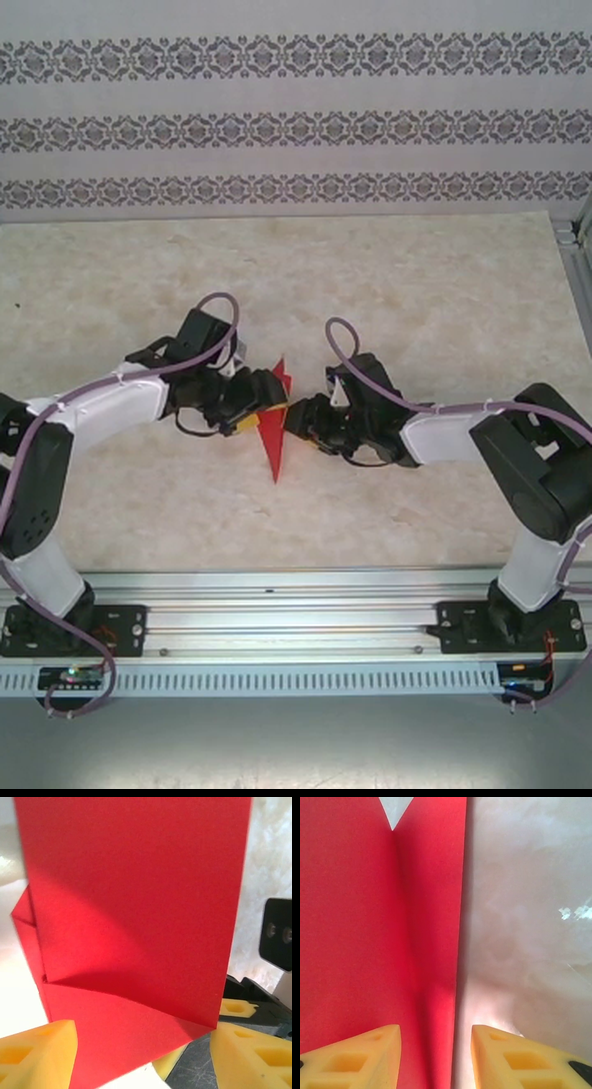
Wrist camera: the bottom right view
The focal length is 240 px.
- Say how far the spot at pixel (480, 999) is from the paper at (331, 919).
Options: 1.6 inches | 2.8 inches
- 2.8 inches
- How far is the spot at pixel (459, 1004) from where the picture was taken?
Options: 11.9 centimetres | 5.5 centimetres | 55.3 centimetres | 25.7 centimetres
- 11.9 centimetres
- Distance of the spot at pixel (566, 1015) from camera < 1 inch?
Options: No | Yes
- No
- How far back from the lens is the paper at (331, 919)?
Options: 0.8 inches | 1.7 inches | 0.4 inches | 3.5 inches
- 3.5 inches
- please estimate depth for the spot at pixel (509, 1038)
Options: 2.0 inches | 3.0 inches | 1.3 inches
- 3.0 inches
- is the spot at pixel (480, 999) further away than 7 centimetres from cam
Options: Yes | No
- Yes
